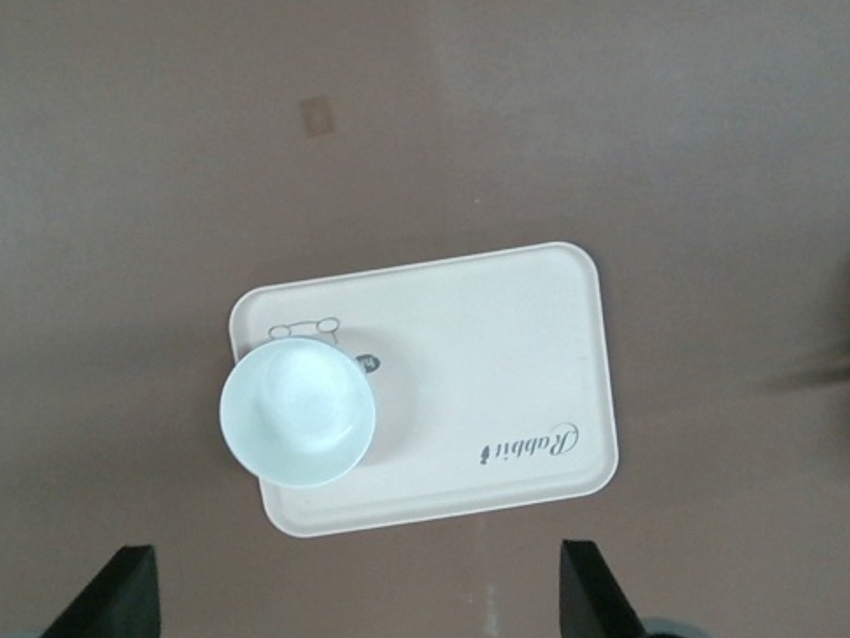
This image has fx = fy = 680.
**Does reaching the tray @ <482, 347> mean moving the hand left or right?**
Right.

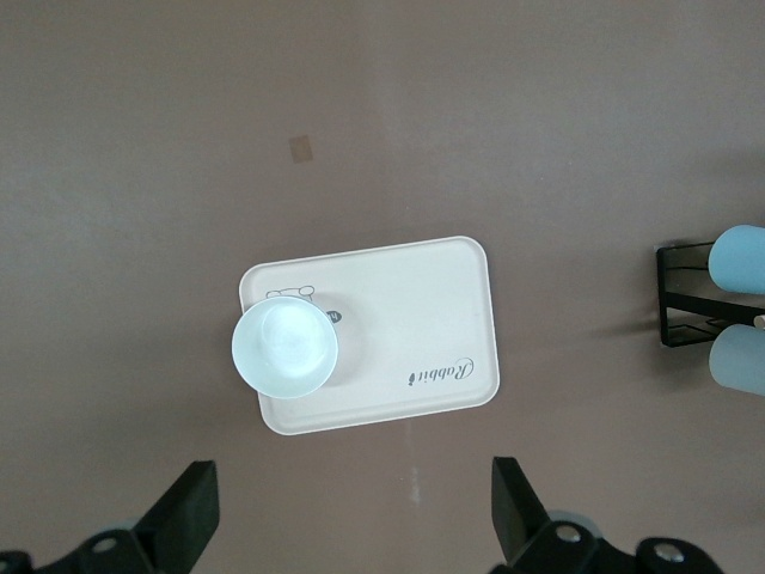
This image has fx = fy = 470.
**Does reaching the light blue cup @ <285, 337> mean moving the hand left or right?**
Left.

